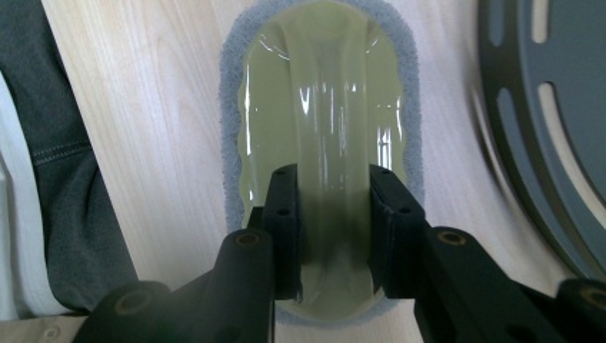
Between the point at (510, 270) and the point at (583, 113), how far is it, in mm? Just about 95 millimetres.
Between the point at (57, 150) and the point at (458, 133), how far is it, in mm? Just about 339 millimetres.
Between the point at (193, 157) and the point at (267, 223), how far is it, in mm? Just about 142 millimetres.
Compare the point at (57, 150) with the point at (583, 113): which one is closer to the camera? The point at (583, 113) is closer.
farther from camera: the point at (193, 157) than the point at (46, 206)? no
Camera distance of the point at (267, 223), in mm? Roughly 73 millimetres.
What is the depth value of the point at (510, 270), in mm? About 181 millimetres from the camera.
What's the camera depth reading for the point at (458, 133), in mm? That's 175 millimetres.
